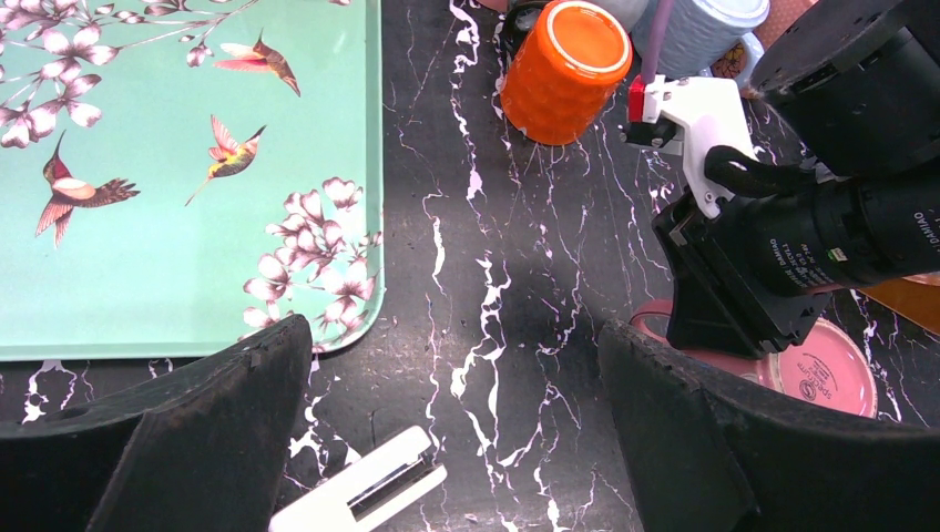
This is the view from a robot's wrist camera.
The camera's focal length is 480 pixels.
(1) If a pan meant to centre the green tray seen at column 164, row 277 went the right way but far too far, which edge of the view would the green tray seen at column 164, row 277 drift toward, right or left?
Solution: Right.
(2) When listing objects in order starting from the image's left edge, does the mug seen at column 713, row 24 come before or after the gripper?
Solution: After.
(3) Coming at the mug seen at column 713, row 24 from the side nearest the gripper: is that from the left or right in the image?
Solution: Left.
